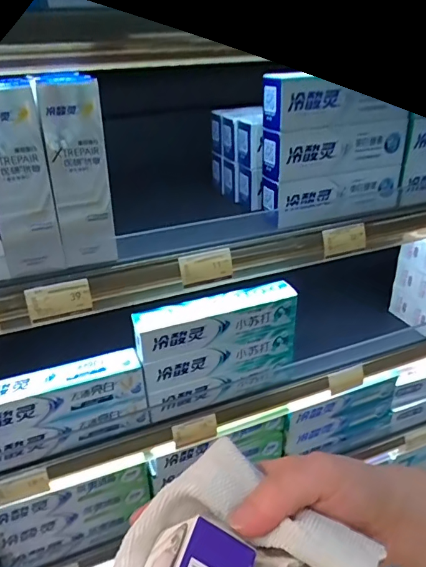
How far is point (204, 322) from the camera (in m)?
0.61
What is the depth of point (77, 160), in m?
0.45
